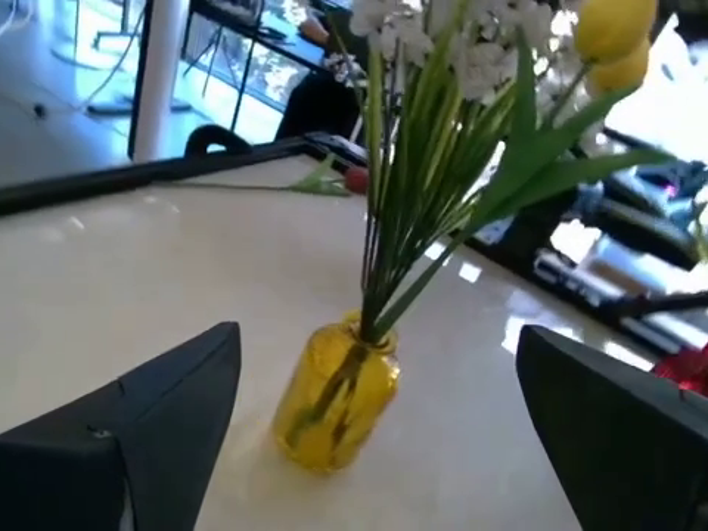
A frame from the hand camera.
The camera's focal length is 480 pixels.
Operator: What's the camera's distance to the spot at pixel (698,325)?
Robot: roughly 682 mm
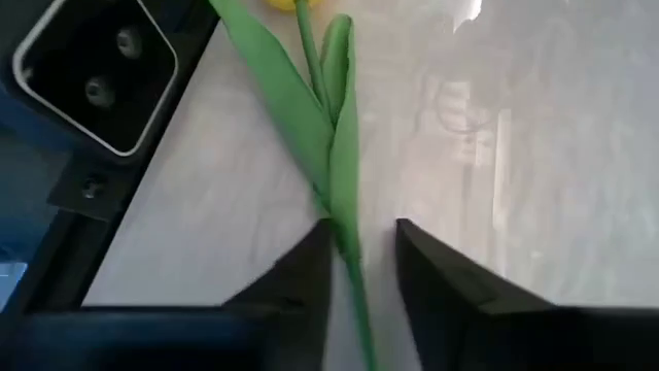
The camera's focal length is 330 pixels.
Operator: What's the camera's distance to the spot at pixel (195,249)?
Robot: roughly 102 mm
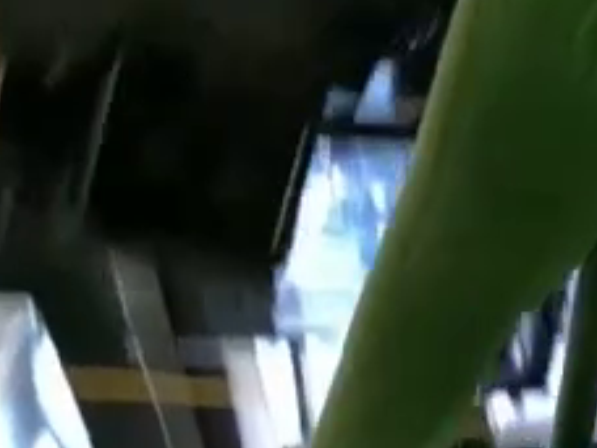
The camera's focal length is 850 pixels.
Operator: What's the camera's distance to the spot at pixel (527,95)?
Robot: roughly 94 mm
